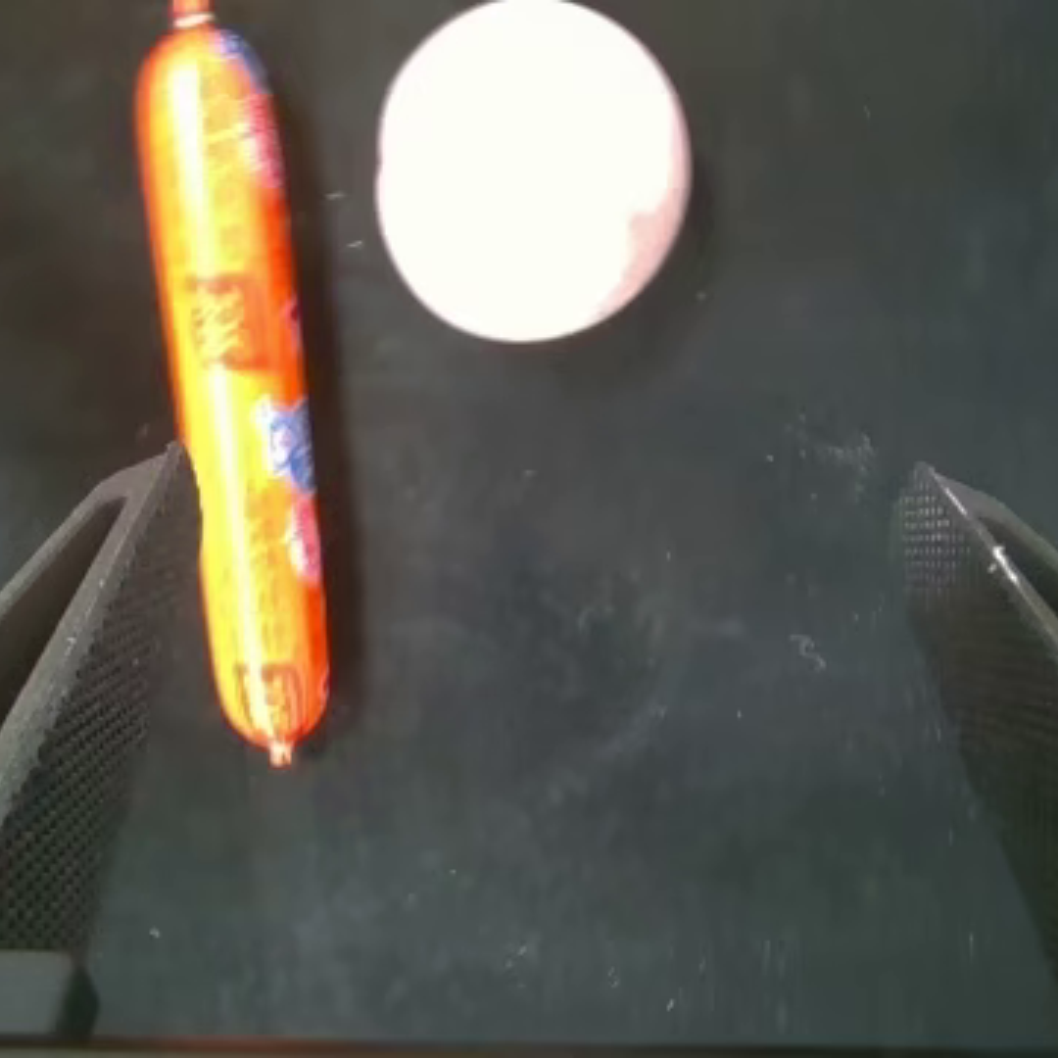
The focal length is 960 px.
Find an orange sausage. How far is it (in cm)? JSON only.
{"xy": [207, 130], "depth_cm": 20.1}
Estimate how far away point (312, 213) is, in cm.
22.7
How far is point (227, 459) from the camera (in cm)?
21.5
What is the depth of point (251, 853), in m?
0.264
